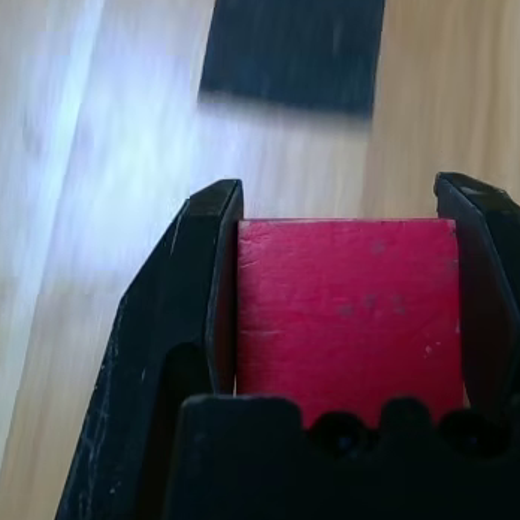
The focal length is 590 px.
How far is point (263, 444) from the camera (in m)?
0.059
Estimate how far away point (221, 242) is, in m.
0.098
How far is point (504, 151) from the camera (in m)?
0.160
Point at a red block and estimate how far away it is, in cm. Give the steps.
Location: (347, 301)
Edge pixels: (238, 323), (457, 323)
Size in pixels = 457 - 238 = 219 px
Actual size ~ 3.8 cm
Distance = focal length * actual size / size in pixels = 590 * 3.8 / 219 = 10.2 cm
